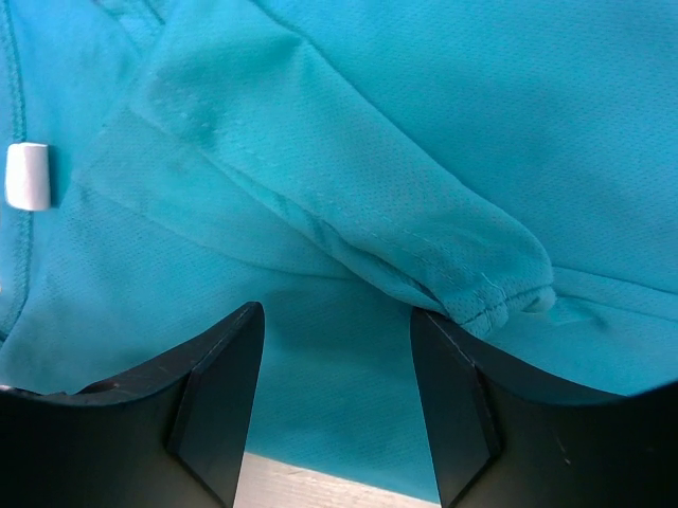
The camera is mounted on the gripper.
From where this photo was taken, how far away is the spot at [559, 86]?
The depth is 5.0 inches.
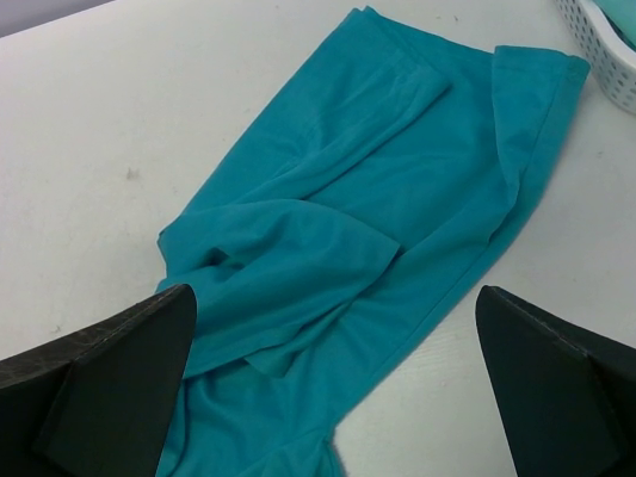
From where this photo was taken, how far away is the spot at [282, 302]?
The depth is 15.0 inches.
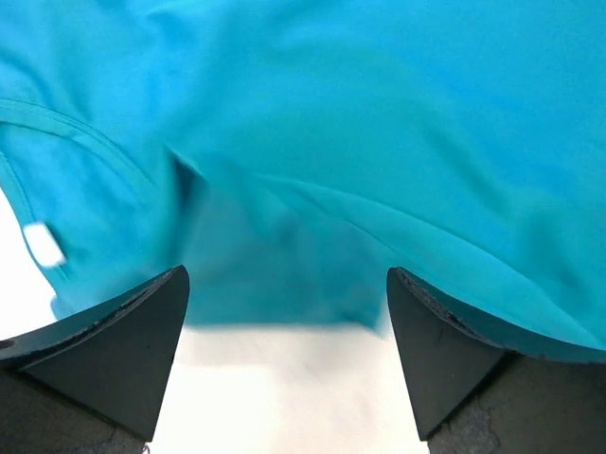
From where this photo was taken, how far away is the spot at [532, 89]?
The depth is 10.8 inches.
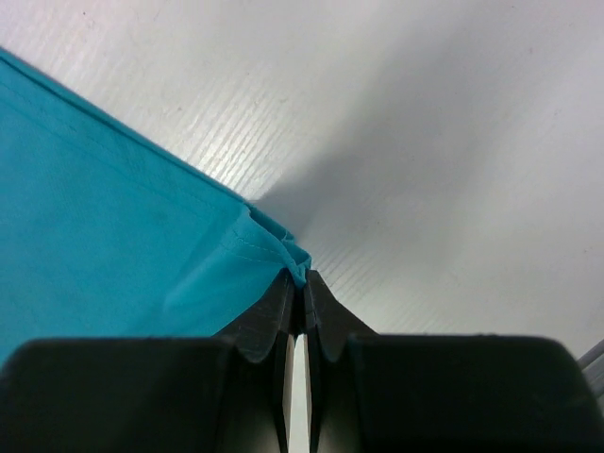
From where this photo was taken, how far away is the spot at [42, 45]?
The depth is 6.7 inches.
